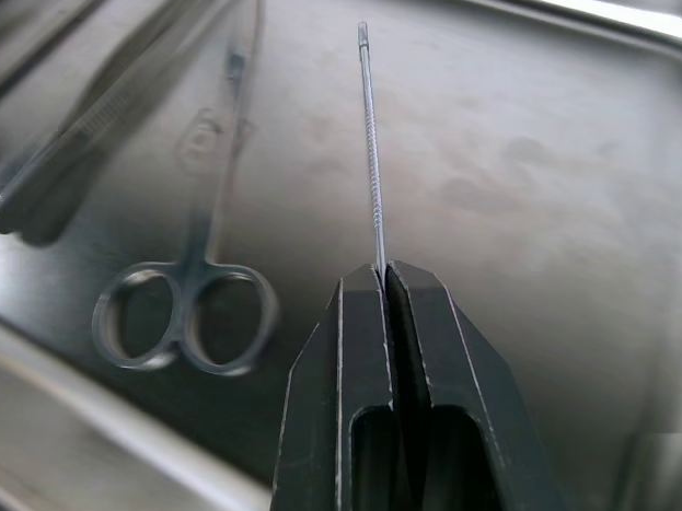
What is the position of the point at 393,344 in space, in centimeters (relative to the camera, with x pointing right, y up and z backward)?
(0.9, -1.5, -7.4)

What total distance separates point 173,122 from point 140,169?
21 millimetres

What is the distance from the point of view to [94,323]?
0.112 metres

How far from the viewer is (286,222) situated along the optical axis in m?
0.125

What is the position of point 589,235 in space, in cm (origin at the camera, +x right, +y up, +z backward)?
(7.1, 0.6, -12.3)

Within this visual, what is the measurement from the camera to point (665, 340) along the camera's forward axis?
0.109m

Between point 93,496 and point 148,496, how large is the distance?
0.042 feet

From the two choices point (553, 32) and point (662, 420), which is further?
point (553, 32)

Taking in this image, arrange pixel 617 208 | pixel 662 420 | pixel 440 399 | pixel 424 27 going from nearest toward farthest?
pixel 440 399
pixel 662 420
pixel 617 208
pixel 424 27

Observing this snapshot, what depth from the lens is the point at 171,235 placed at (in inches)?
4.92

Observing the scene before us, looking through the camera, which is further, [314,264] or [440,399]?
[314,264]

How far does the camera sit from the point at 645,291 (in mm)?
115

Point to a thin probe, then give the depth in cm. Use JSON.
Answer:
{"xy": [370, 146], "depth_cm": 13.5}

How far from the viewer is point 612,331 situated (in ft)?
0.360

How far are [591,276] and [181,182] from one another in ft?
0.404

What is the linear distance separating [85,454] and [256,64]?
0.132 meters

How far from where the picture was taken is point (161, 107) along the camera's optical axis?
0.485 ft

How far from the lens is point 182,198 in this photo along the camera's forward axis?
0.131m
